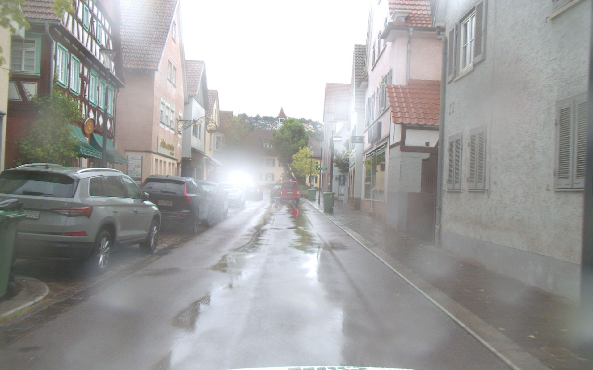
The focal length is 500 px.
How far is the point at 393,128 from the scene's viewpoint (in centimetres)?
1896

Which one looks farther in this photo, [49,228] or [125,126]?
[125,126]

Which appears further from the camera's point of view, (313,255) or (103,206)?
(313,255)

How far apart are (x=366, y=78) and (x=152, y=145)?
13.0 metres

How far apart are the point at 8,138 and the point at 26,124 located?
69 centimetres

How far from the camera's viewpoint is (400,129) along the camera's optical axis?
696 inches

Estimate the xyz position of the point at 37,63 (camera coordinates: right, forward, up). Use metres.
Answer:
(-8.26, 15.62, 3.53)

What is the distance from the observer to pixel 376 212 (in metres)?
23.8

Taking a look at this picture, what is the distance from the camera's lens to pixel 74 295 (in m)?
7.25

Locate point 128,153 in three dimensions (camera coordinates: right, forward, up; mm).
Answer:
(-9917, 28605, 1580)

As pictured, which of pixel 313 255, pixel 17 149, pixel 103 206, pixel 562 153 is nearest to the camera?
pixel 562 153

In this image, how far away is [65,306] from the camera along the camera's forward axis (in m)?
7.16

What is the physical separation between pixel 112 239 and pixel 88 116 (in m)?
14.0

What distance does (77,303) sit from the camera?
23.2ft

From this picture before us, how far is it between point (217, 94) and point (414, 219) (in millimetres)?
37828

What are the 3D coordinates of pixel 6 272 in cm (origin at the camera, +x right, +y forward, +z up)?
(-334, 566, -98)

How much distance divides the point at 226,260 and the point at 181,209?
5.07 m

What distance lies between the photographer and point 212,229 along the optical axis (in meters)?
16.7

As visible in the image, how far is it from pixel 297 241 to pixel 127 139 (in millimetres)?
18686

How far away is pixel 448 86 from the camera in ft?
40.4

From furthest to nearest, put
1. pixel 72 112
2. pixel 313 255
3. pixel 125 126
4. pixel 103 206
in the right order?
1. pixel 125 126
2. pixel 72 112
3. pixel 313 255
4. pixel 103 206

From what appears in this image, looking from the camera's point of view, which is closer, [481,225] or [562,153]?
[562,153]

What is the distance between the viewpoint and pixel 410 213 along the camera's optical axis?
17.0 metres
